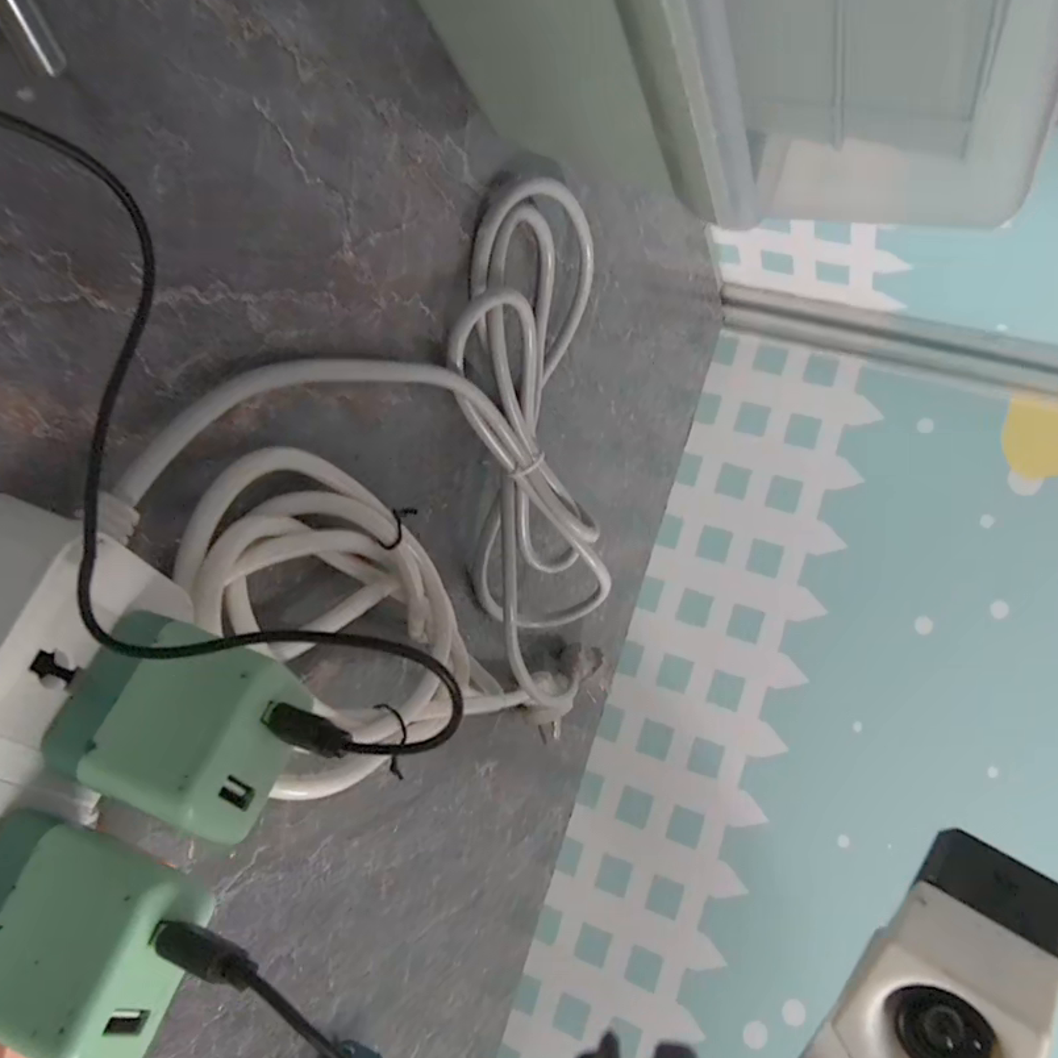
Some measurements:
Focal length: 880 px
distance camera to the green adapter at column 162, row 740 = 20 cm
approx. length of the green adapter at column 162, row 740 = 5 cm
